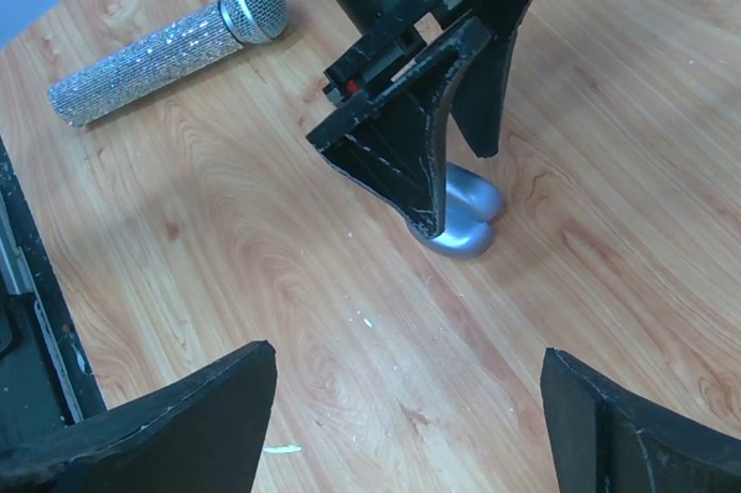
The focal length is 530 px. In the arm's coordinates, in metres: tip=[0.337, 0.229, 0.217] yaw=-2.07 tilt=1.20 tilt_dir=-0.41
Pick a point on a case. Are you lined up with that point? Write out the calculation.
Case: pixel (465, 211)
Spot straight below the gripper: (493, 417)
Gap right in the picture ~ -0.009 m
Gap up in the picture ~ 0.127 m
Picture right, in the arm's axes = (cos(yaw), sin(yaw)) = (cos(-2.07), sin(-2.07)) = (-0.479, -0.878)
Picture up, in the arm's axes = (-sin(yaw), cos(yaw)) = (0.878, -0.479)
Move = gap right * picture right + gap up * picture up = -0.009 * (-0.479, -0.878) + 0.127 * (0.878, -0.479) = (0.116, -0.053) m
Goal = tip + move = (0.337, 0.229) + (0.116, -0.053) = (0.453, 0.176) m
Distance to move = sqrt(0.116**2 + (-0.053)**2) = 0.128 m
Lined up (within 0.02 m)? 0.128 >= 0.02, so no
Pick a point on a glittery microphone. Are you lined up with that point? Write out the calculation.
Glittery microphone: pixel (155, 56)
Spot straight below the gripper: (493, 417)
Gap right in the picture ~ -0.274 m
Gap up in the picture ~ 0.307 m
Picture right, in the arm's axes = (cos(yaw), sin(yaw)) = (cos(-2.07), sin(-2.07)) = (-0.479, -0.878)
Picture up, in the arm's axes = (-sin(yaw), cos(yaw)) = (0.878, -0.479)
Move = gap right * picture right + gap up * picture up = -0.274 * (-0.479, -0.878) + 0.307 * (0.878, -0.479) = (0.401, 0.094) m
Goal = tip + move = (0.337, 0.229) + (0.401, 0.094) = (0.738, 0.323) m
Distance to move = sqrt(0.401**2 + 0.094**2) = 0.412 m
Lined up (within 0.02 m)? 0.412 >= 0.02, so no
